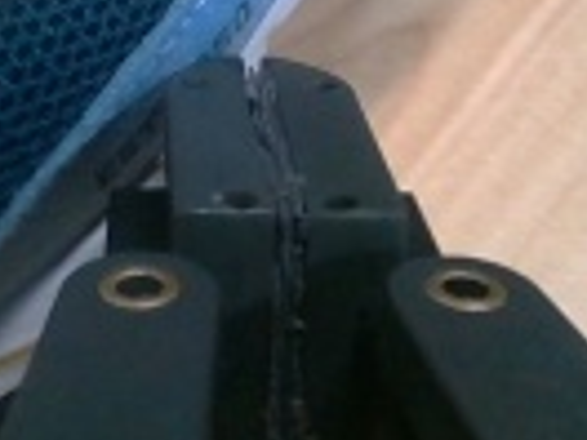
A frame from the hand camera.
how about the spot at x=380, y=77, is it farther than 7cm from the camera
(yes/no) Yes.
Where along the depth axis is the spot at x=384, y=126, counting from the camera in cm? The camera is 15.6cm from the spot at x=384, y=126.
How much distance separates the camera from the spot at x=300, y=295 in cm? It's roughly 8.4cm from the lens.
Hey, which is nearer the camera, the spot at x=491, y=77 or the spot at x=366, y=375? The spot at x=366, y=375, it seems.
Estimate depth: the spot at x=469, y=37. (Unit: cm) Close to 17.0cm.
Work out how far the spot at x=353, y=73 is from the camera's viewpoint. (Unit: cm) Maybe 15.8cm.
